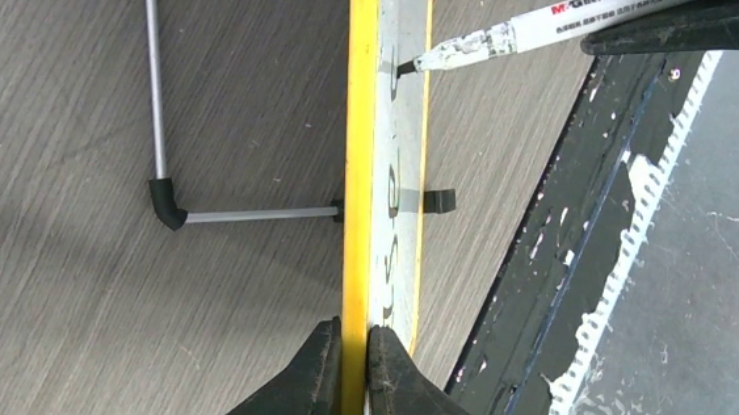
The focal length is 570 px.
Which side of the marker seen at (x=609, y=7) do I put my fingers on to slide it closer to the gripper, left or right, in the camera view?
=> right
In a left-right flipped copy of this image, is the gripper to the right or left of the marker seen at (x=609, y=7)?
=> right
